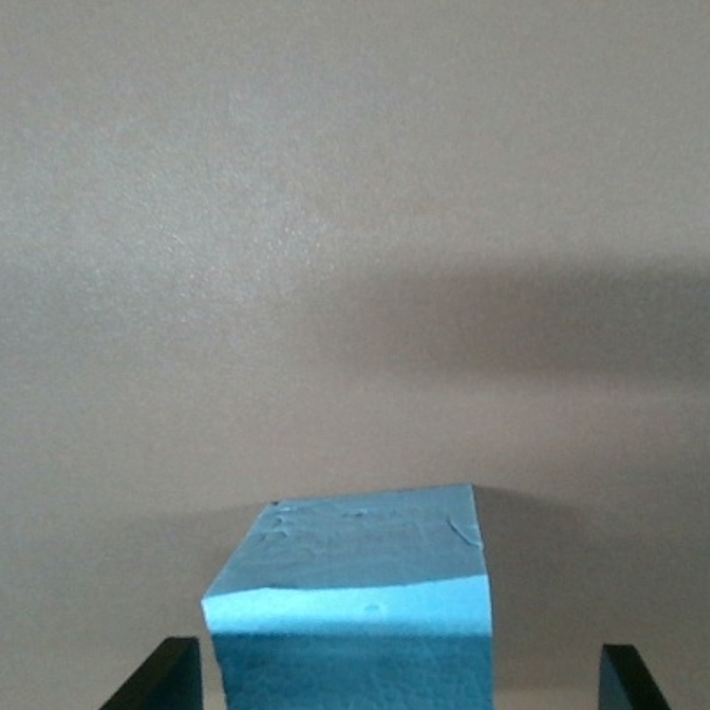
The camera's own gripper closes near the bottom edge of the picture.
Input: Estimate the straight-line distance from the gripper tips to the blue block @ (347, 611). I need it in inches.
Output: 1.5 in.
